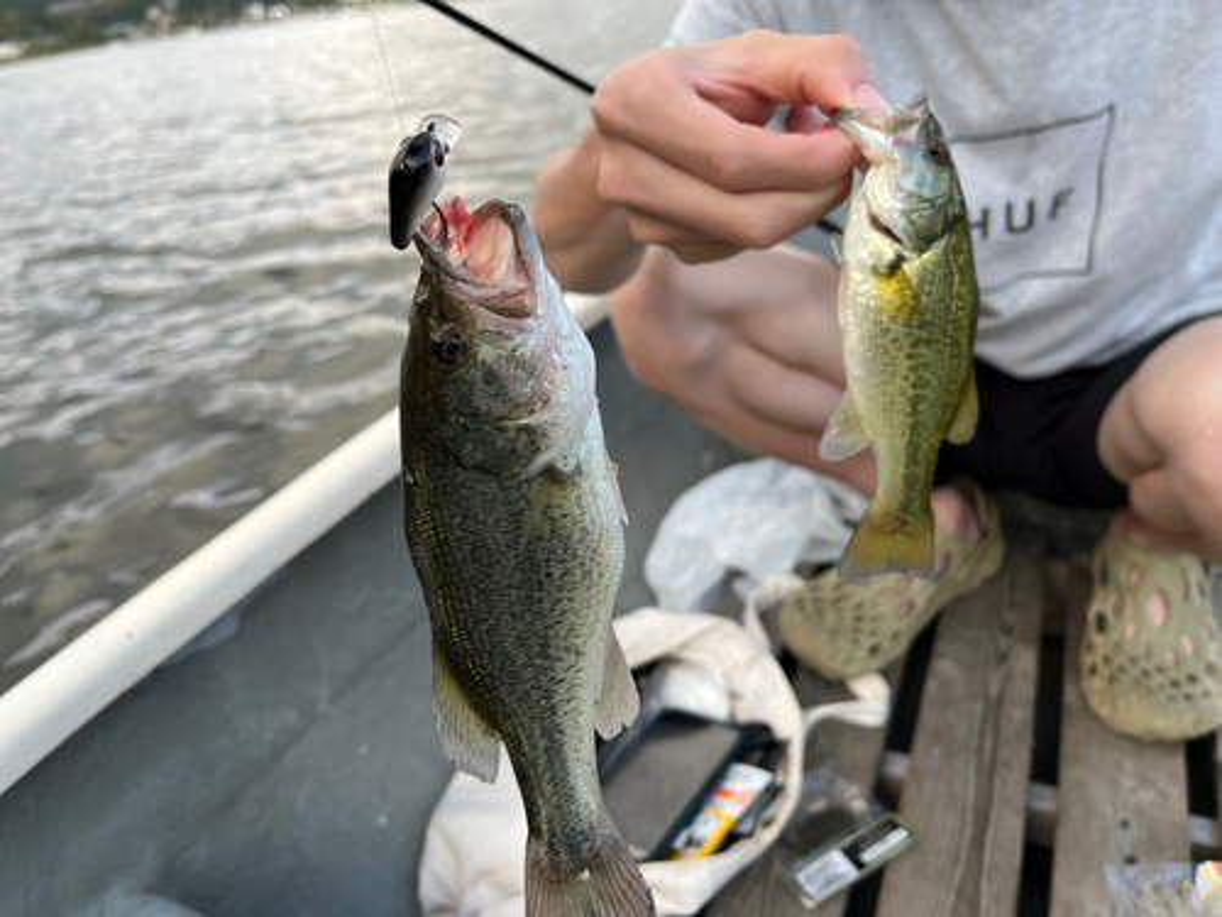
Give the depth of the black fishing lure relative to the camera. Give it in millimeters.
=> 383
Give the depth of the rubber clog shoe located at [888, 602] relative to the camera. Give it in millimeters.
=> 804
Give the depth of the white plastic bag located at [749, 529] relative to the camera. Give it in millimeters.
=> 951
